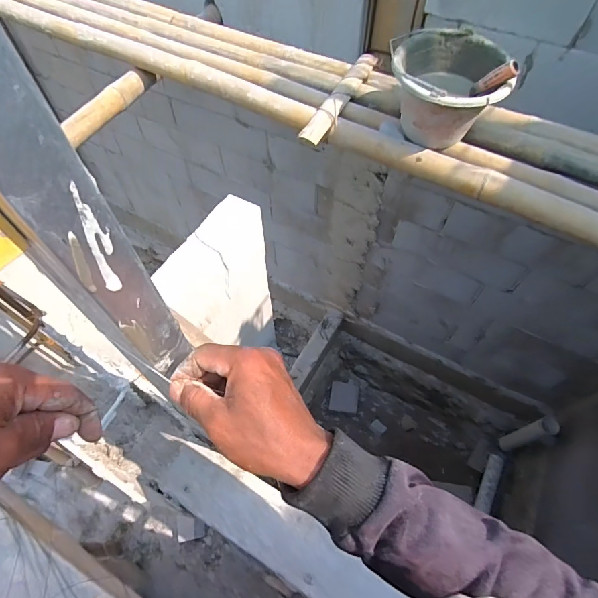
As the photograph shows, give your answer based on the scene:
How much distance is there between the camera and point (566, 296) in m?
1.65

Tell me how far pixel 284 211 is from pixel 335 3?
1.08 metres

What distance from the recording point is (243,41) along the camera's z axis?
50.67 inches

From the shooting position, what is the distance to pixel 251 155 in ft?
6.82

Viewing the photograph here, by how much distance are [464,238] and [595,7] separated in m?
0.90

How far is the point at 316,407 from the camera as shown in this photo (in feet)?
8.77

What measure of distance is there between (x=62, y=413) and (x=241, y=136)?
1990 millimetres

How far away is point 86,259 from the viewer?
0.20 meters

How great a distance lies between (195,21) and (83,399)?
1.50 metres

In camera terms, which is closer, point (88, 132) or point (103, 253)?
point (103, 253)

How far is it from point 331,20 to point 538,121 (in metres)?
0.81

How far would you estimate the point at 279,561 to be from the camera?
0.61m

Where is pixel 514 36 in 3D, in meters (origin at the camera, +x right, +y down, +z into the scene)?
(0.623, -0.759, 1.120)

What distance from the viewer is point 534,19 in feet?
3.56

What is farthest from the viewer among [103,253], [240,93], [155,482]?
[240,93]

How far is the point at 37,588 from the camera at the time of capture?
45.5 centimetres

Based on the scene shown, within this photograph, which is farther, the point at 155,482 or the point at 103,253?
the point at 155,482

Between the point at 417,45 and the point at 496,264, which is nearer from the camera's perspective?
the point at 417,45

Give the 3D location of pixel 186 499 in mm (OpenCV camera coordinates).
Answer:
(-190, 338, 653)

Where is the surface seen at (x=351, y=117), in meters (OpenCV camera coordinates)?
(0.138, -0.474, 1.013)

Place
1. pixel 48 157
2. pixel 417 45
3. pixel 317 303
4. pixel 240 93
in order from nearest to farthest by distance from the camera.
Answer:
pixel 48 157 < pixel 417 45 < pixel 240 93 < pixel 317 303

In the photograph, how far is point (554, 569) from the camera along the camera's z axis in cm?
24.7

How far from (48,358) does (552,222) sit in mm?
1072
